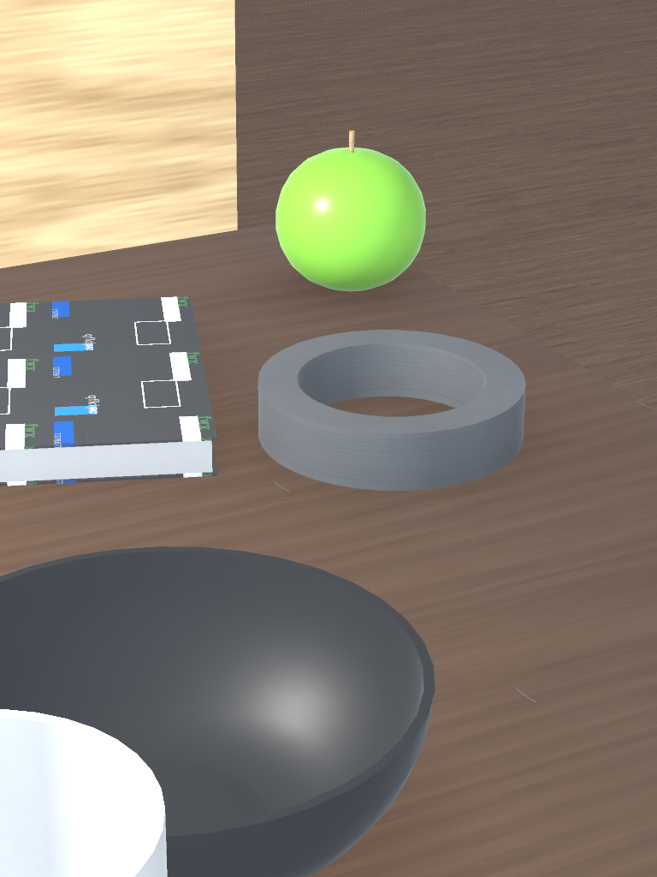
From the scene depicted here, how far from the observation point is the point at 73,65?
1138mm

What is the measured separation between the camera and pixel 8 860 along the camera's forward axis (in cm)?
45.1

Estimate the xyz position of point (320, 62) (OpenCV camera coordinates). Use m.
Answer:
(-0.019, -0.876, 4.796)

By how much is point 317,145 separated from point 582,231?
71.6cm

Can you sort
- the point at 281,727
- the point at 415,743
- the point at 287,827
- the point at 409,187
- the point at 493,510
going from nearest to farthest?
the point at 287,827
the point at 415,743
the point at 281,727
the point at 493,510
the point at 409,187

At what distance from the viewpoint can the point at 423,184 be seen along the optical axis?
3.938m

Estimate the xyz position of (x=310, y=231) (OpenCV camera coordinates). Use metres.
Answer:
(-0.008, -0.095, 0.951)

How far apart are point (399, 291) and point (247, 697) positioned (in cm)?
39.8

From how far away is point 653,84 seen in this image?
4633 mm

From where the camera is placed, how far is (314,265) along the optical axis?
0.959m

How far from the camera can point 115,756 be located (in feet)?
1.394

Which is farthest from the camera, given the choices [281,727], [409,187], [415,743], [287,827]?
[409,187]

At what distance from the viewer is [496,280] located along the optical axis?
11.331 feet

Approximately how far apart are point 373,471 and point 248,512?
5.2cm

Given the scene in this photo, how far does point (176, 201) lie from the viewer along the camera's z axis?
3.938 ft

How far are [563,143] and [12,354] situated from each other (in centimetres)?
343.5

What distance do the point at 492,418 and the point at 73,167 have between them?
449 millimetres

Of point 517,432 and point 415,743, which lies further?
point 517,432

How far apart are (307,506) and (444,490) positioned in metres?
0.054

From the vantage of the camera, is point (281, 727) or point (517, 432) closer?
point (281, 727)

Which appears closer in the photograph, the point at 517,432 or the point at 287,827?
the point at 287,827

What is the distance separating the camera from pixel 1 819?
0.447 meters

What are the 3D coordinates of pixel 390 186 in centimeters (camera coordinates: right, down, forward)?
(2.9, -11.7, 95.2)
